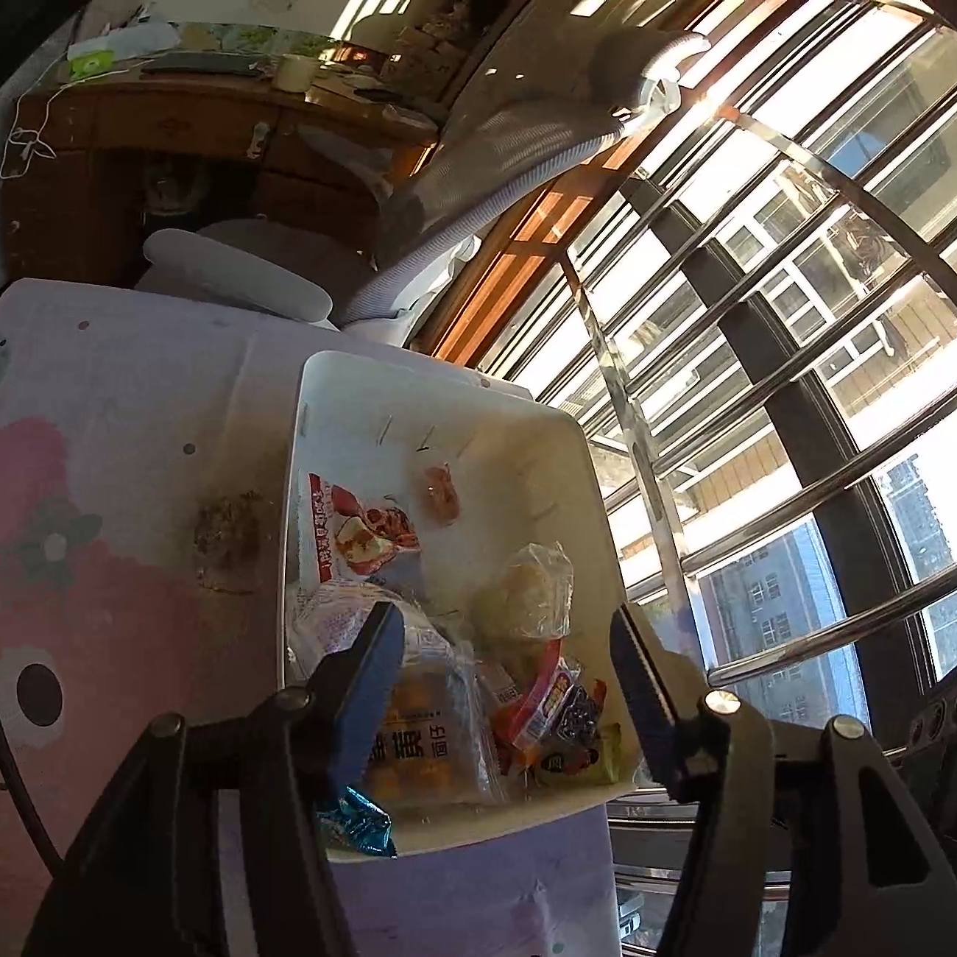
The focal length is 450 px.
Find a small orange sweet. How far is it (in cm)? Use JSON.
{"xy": [440, 495], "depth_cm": 37.3}
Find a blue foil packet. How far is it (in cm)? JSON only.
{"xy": [354, 821], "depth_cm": 17.1}
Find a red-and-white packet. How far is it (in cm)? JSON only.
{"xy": [358, 527], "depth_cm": 28.0}
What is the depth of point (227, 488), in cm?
29.5
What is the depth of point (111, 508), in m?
0.235
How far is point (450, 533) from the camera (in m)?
0.383
